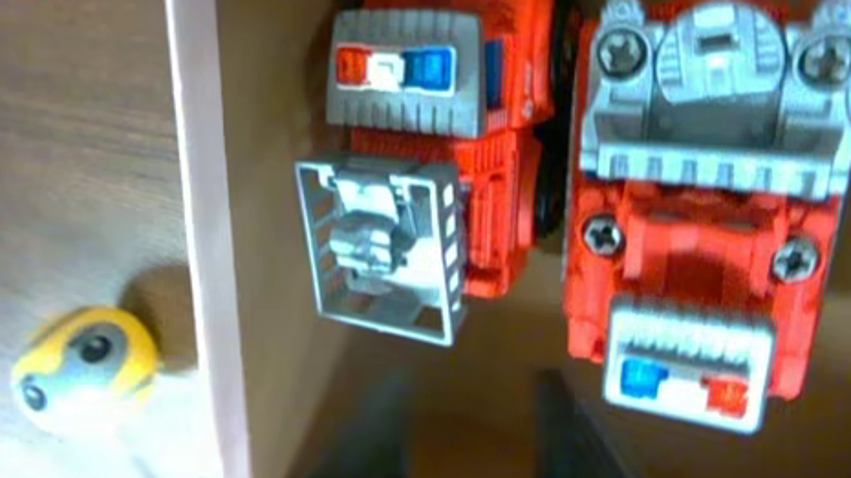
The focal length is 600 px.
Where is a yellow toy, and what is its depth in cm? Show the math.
Pixel: (85, 369)
Endpoints: (60, 321), (112, 426)
Size in pixels = √((112 − 60)² + (426 − 321)²) = 117 px
True size ≈ 5.3 cm
Depth = focal length × true size ÷ size in pixels = 600 × 5.3 ÷ 117 = 27.2 cm
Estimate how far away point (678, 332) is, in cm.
11.9
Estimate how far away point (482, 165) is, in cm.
15.3
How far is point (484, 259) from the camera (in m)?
0.162
